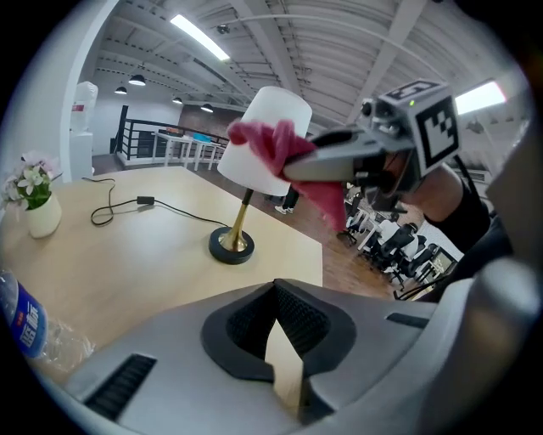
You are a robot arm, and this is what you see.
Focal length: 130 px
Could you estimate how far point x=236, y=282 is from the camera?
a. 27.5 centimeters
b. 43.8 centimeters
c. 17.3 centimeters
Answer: a.
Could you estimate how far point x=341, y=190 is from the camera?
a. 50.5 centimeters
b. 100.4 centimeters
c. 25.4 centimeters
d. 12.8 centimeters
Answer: d.
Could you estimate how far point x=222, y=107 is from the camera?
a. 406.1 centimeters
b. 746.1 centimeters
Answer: a.
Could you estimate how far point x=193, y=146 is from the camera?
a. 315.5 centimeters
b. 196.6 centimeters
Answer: a.
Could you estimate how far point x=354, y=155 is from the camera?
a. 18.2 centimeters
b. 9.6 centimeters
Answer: b.
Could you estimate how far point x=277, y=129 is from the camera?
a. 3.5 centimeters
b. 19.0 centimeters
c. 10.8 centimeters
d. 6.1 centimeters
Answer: c.
